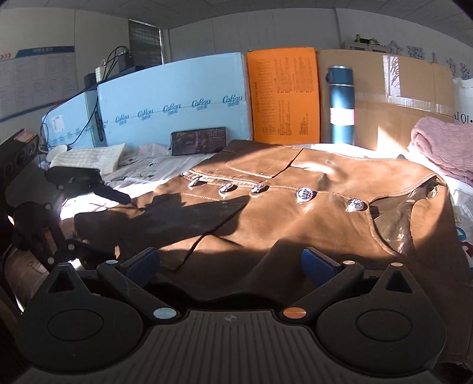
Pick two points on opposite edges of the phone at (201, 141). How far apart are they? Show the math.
True size ~ 15.6 cm
Opposite edges: (170, 144), (227, 139)
Size in the image = sqrt((227 - 170)**2 + (144 - 139)**2) = 57 px
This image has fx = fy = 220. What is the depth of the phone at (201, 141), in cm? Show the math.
Distance from the camera = focal length * true size / size in the image = 220 * 15.6 / 57 = 60.2 cm
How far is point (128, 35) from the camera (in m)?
2.69
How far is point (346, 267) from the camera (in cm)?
8.3
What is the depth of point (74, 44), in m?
1.79
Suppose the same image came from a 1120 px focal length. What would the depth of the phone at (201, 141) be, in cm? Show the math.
Distance from the camera = focal length * true size / size in the image = 1120 * 15.6 / 57 = 306.5 cm
